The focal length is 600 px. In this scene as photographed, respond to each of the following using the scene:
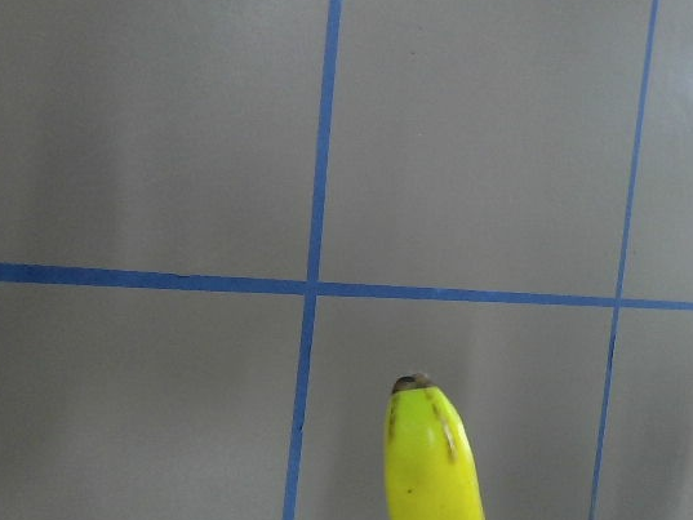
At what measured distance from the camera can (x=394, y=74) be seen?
0.451 metres

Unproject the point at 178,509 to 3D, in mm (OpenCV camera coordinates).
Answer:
(-107, 159, 378)

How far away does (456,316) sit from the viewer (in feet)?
1.666

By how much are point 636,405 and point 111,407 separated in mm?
587

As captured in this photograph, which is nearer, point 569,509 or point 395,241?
point 395,241

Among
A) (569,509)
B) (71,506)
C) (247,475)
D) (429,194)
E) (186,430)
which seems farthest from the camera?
(569,509)

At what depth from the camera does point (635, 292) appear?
66.3 centimetres

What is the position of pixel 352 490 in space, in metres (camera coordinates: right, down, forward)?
(0.005, 0.179, 0.457)

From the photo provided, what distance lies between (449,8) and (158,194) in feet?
0.908

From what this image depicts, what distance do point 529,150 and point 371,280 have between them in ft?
0.684

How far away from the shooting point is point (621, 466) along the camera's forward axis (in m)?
0.678

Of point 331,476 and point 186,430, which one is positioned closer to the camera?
point 186,430

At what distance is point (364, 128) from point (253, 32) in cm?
10.2

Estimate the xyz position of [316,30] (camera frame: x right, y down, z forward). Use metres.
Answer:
(-0.020, -0.155, 0.411)

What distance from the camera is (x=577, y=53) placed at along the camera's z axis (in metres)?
0.572

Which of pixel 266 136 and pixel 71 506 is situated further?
pixel 266 136

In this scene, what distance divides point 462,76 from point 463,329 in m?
0.210

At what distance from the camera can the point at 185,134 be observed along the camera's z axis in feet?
1.199

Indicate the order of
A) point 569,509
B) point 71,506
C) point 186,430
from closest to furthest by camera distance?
point 71,506
point 186,430
point 569,509

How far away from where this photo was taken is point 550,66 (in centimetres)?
55.1

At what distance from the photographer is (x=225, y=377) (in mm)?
391

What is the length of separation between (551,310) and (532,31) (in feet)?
0.847

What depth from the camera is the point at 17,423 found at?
1.060 ft
